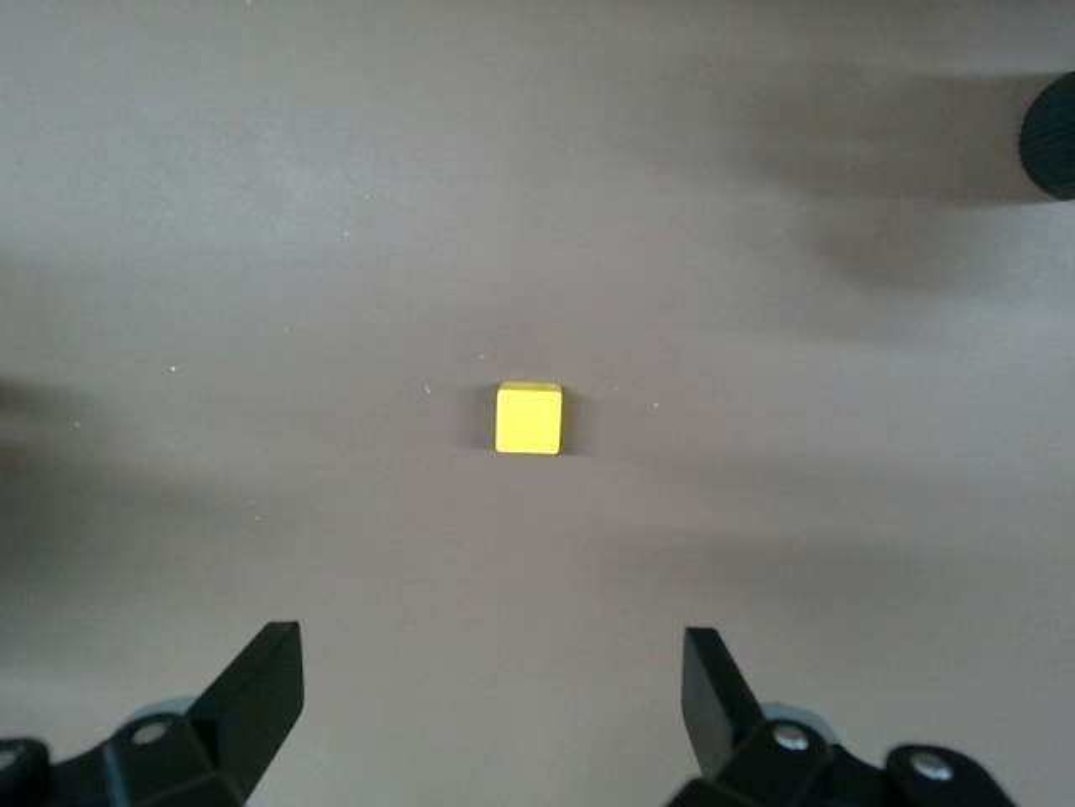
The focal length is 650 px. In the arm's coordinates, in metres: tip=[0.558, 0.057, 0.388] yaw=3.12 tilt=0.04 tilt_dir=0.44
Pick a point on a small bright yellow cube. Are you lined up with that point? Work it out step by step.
Small bright yellow cube: at (528, 407)
Spot straight below the gripper: (540, 424)
Gap right in the picture ≈ -0.009 m
Gap up in the picture ≈ 0.013 m
Picture right, in the arm's axes = (cos(yaw), sin(yaw)) = (cos(3.12), sin(3.12)) = (-1.000, 0.022)
Picture up, in the arm's axes = (-sin(yaw), cos(yaw)) = (-0.022, -1.000)
Move = gap right × picture right + gap up × picture up = -0.009 × (-1.000, 0.022) + 0.013 × (-0.022, -1.000) = (0.009, -0.013) m
Goal = tip + move = (0.558, 0.057) + (0.009, -0.013) = (0.567, 0.044) m
Distance to move = √(0.009² + (-0.013)²) = 0.016 m
Lined up (within 0.02 m)? 0.016 < 0.02, so yes
